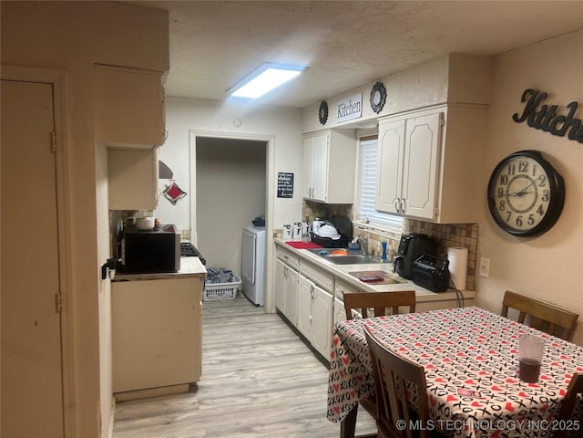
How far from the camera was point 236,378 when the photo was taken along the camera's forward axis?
11.0 feet

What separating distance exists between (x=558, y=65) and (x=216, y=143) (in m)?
4.16

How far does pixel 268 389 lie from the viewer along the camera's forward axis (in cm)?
320

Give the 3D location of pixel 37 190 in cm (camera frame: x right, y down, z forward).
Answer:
(-119, -13, 191)

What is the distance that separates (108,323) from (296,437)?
142 cm

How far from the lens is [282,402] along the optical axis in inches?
119

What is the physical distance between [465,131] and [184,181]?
9.58ft

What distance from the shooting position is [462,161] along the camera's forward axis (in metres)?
2.74

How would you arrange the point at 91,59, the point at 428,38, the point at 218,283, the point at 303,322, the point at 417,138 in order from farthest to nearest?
the point at 218,283, the point at 303,322, the point at 417,138, the point at 428,38, the point at 91,59

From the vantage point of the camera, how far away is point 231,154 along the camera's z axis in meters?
5.67

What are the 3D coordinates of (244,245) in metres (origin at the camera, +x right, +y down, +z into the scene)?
(-0.65, 0.36, 5.64)

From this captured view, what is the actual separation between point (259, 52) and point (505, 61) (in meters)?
1.60

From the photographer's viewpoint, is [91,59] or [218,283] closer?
[91,59]

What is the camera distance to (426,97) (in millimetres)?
2809

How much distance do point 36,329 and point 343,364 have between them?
156 cm

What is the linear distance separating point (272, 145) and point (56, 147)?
3.03 meters

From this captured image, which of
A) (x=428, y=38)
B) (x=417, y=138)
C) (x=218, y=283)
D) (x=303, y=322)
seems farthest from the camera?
(x=218, y=283)

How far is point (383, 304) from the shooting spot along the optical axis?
251 cm

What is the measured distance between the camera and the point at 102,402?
2.22 m

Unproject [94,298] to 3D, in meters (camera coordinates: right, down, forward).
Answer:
(-1.00, 0.40, 2.05)

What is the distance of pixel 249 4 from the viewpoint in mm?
1968

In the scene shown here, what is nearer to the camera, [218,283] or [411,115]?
[411,115]

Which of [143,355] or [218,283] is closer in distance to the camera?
[143,355]
